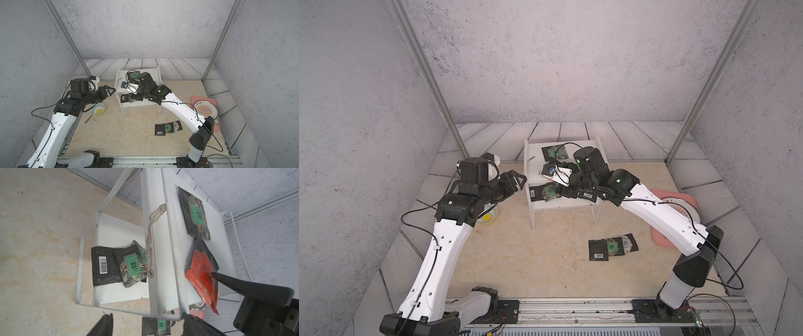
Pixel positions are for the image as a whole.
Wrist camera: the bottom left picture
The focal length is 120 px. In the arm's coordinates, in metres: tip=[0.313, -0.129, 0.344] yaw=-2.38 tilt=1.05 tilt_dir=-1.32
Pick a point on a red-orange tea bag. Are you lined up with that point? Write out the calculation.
Red-orange tea bag: at (197, 270)
Spot straight below the gripper: (66, 307)
Gap right in the image ≈ 0.082 m
Gap up in the image ≈ 0.047 m
Image right, in the arm's axes = (cos(yaw), sin(yaw)) = (cos(-2.38), sin(-2.38)) = (-0.724, -0.690)
Image up, in the arm's axes = (-sin(yaw), cos(yaw)) = (0.690, -0.724)
Move = gap right × image right + gap up × image up = 0.082 × (-0.724, -0.690) + 0.047 × (0.690, -0.724) = (-0.027, -0.091) m
New position = tip + move = (0.313, -0.129) + (-0.027, -0.091) = (0.286, -0.220) m
Length of the move = √((-0.027)² + (-0.091)²) = 0.095 m
Lined up (within 0.02 m)? 0.095 ≥ 0.02, so no
